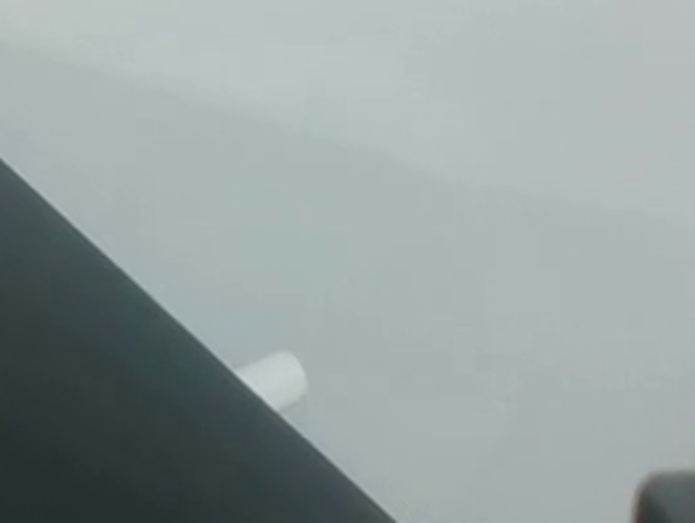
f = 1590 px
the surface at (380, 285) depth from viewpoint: 77.7 cm
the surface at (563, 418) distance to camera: 90.9 cm
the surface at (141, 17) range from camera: 62.9 cm
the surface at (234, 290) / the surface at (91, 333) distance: 31.8 cm
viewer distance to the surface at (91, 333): 40.7 cm
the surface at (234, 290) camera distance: 72.5 cm
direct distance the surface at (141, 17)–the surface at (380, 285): 20.8 cm
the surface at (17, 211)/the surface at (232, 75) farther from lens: the surface at (232, 75)
